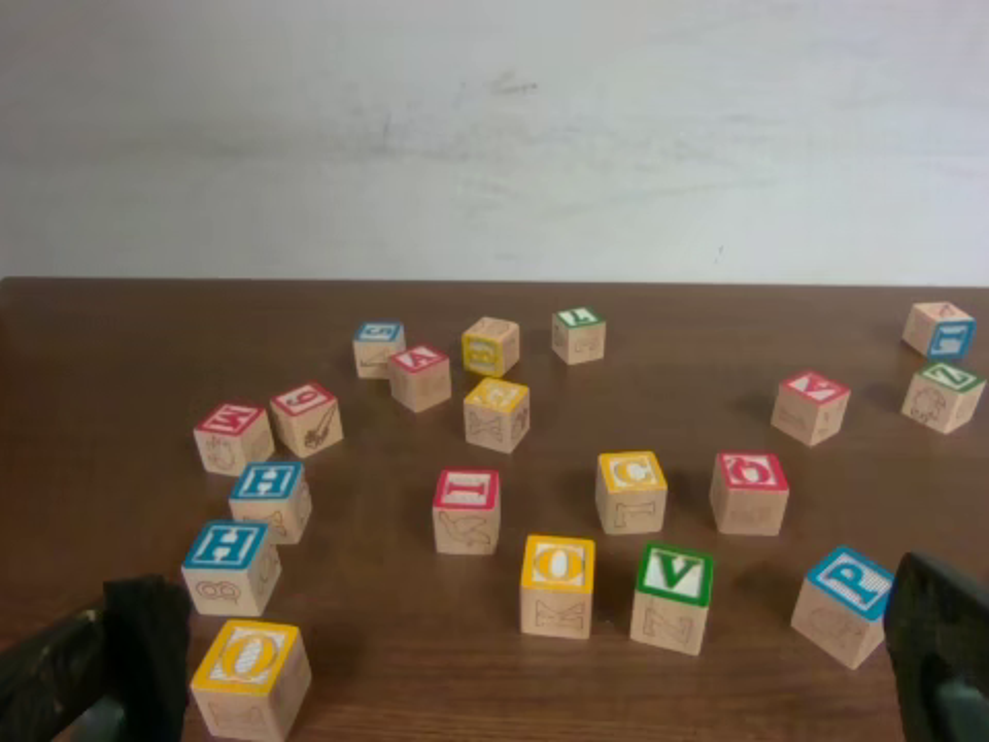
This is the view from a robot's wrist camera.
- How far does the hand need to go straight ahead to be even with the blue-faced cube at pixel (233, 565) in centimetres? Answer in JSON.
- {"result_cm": 14.8}
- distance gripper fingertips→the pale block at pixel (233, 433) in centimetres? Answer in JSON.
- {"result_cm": 31.7}
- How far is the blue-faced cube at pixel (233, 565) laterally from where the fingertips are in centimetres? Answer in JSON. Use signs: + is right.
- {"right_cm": -12.0}
